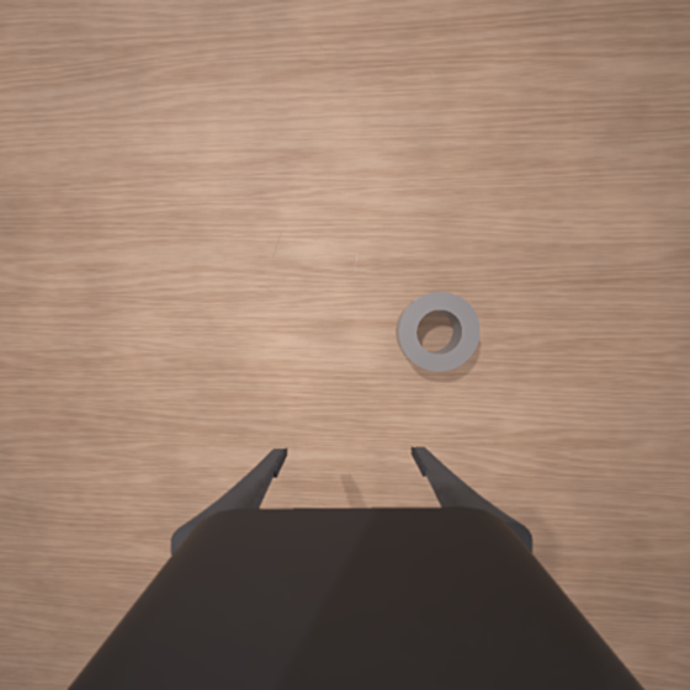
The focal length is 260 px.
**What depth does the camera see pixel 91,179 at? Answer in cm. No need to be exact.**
21 cm

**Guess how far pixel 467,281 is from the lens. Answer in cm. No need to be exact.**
20 cm

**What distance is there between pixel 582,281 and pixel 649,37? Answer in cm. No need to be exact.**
17 cm

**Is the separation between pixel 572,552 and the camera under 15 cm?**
nope

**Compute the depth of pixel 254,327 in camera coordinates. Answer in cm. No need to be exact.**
21 cm

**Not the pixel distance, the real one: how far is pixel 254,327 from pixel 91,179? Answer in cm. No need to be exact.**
18 cm

